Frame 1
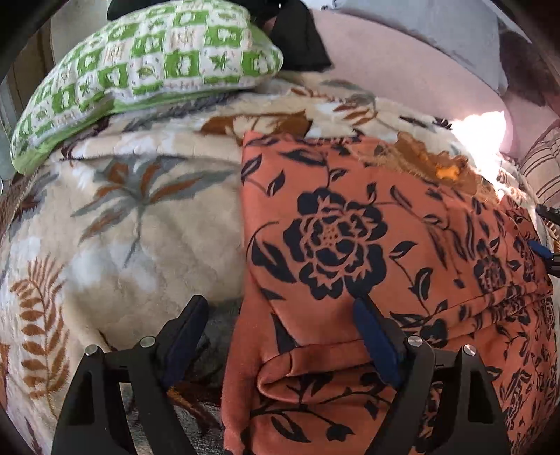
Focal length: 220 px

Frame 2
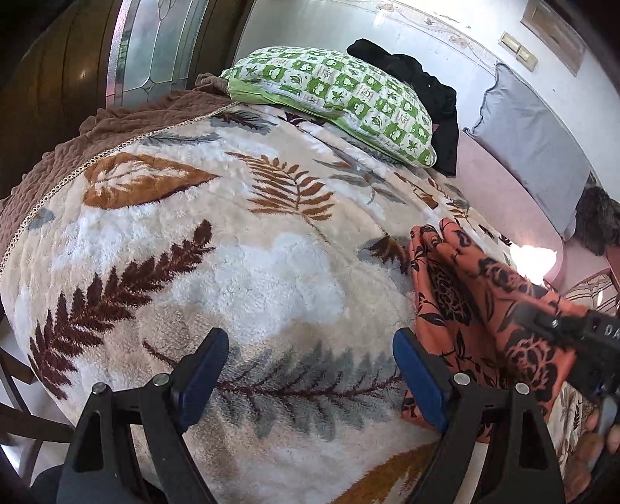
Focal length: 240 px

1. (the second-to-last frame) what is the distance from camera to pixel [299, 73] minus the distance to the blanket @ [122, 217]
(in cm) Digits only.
14.0
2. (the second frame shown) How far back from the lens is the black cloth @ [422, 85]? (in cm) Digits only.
46.5
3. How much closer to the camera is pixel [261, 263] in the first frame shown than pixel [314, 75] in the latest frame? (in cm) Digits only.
24.8
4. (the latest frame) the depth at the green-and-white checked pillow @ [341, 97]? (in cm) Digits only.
39.3
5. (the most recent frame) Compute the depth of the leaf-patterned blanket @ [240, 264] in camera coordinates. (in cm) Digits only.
18.4
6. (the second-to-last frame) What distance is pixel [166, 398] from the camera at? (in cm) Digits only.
4.5
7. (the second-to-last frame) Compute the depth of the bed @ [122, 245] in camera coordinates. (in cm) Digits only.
13.2
